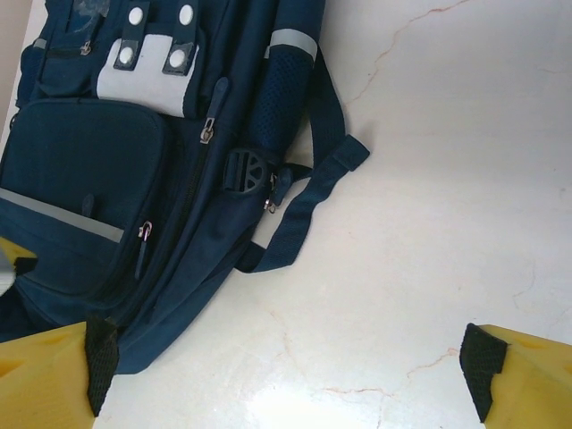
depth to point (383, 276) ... 21.9 centimetres
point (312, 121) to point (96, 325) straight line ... 19.0 centimetres
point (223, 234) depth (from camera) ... 23.9 centimetres
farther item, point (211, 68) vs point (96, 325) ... point (211, 68)
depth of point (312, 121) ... 24.0 centimetres
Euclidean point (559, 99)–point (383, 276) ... 13.5 centimetres
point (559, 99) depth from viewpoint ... 18.4 centimetres
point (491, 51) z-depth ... 20.5 centimetres
